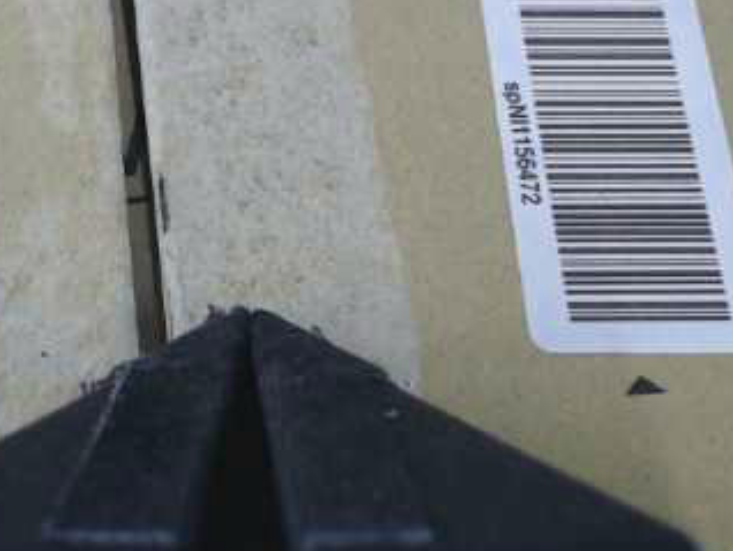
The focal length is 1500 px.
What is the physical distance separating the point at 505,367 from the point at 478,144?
0.095 ft

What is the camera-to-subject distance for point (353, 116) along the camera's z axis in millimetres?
176

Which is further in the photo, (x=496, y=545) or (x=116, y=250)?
(x=116, y=250)

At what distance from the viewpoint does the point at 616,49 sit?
0.607 feet

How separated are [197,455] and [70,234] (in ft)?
0.19

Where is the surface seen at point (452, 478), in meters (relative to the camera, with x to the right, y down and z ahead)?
(0.006, 0.015, 0.108)

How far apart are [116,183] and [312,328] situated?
0.03 metres

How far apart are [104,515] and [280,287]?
0.07 meters

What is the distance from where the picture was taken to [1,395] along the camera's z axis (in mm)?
156

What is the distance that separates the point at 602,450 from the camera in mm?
159

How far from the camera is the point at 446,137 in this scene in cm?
17.6

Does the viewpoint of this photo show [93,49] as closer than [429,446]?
No

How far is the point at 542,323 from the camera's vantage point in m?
0.17

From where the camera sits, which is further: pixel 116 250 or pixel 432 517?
pixel 116 250

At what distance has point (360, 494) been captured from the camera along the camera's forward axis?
10.6 cm

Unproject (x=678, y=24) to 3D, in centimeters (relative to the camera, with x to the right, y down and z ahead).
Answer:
(3.8, -3.1, 18.8)

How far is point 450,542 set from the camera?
9.7cm

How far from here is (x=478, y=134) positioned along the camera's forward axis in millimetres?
177

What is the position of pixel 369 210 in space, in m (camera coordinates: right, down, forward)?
(0.000, -0.007, 0.170)

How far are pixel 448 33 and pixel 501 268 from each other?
0.03 metres
